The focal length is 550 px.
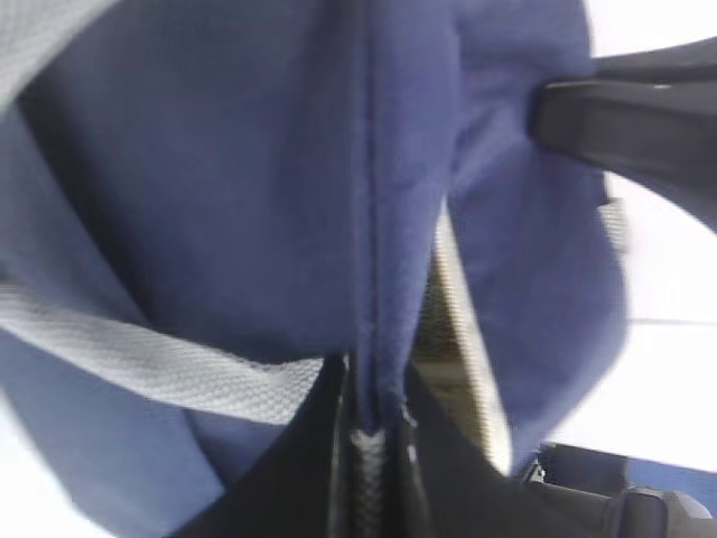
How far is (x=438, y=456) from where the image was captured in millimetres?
79

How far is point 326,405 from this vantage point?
0.094 metres

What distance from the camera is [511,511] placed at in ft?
0.214

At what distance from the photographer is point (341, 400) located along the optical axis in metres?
0.095

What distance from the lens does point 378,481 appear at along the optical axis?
3.49 inches

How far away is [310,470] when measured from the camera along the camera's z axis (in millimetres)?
75

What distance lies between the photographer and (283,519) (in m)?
0.063

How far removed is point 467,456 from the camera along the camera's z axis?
0.260 ft

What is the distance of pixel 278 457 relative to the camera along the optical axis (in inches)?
3.10
